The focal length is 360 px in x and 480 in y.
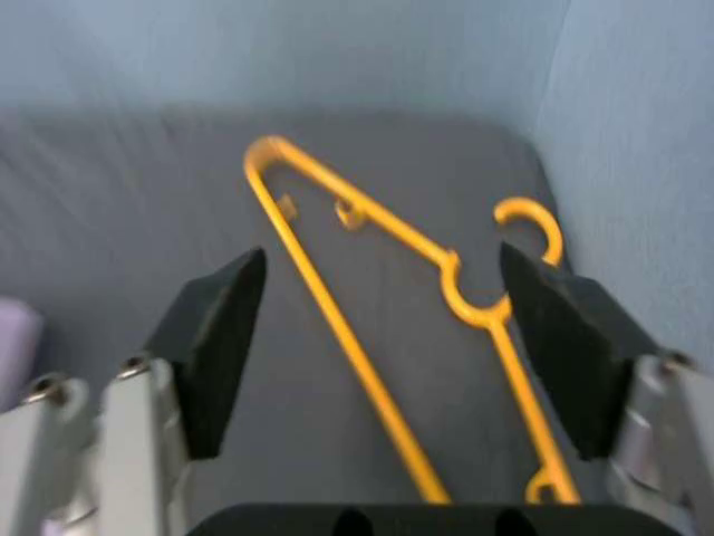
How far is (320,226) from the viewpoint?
0.329 meters

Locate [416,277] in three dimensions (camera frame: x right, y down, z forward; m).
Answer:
(0.053, 0.004, 0.305)

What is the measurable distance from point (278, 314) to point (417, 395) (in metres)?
0.117

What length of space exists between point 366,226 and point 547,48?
0.747ft

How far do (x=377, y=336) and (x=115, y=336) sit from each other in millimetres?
204

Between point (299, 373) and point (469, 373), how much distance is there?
126mm

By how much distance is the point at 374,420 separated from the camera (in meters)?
0.254

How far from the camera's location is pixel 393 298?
29.6 cm

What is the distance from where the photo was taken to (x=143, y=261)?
313 millimetres

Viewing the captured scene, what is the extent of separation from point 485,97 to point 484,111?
1.4 centimetres

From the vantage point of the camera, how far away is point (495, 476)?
0.785 feet

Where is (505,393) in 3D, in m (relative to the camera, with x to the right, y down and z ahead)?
(0.111, 0.067, 0.264)

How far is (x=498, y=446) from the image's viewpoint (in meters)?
0.248

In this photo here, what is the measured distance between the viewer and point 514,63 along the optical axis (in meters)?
0.377

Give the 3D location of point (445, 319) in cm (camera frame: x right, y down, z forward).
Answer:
(7.4, 2.9, 28.9)

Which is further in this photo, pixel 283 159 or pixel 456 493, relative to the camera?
pixel 283 159

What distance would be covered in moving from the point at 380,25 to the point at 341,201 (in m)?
0.150

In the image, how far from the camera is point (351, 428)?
252mm

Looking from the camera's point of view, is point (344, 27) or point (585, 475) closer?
point (585, 475)

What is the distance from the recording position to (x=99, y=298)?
296mm
